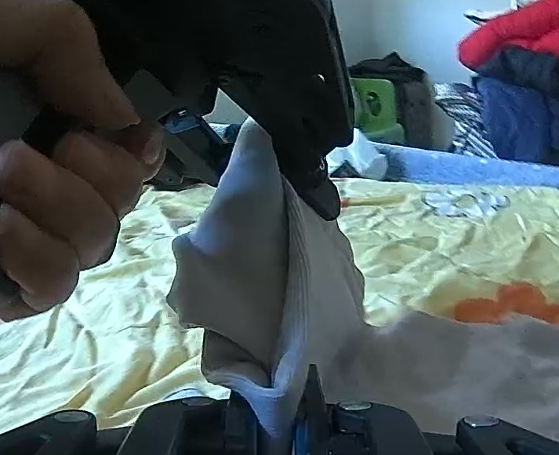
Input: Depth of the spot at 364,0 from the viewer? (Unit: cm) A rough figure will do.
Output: The camera is 281 cm from the spot at 364,0.
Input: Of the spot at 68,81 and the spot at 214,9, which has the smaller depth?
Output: Closer: the spot at 68,81
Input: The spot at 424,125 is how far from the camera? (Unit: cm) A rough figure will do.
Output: About 255 cm.
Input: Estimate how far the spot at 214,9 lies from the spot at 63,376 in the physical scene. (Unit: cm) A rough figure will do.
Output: About 28 cm apart.
